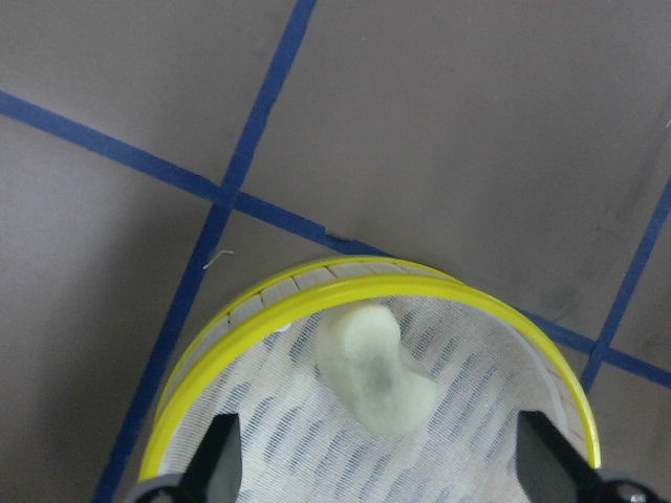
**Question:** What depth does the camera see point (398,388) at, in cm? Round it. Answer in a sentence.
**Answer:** The distance from the camera to point (398,388) is 24 cm.

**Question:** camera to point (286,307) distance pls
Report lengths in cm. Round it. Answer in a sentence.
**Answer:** Along the camera's viewing axis, point (286,307) is 20 cm out.

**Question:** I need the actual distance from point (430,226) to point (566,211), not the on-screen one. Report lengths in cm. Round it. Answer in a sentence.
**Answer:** The segment joining point (430,226) and point (566,211) has a length of 8 cm.

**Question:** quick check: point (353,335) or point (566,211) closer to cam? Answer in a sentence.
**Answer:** In the comparison between point (353,335) and point (566,211), the closer to the camera is point (353,335).

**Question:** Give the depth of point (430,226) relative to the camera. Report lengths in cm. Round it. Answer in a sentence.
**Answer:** In this image, the depth of point (430,226) is roughly 27 cm.

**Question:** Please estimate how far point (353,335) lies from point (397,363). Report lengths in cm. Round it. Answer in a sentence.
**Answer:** Point (353,335) and point (397,363) are 3 cm apart.

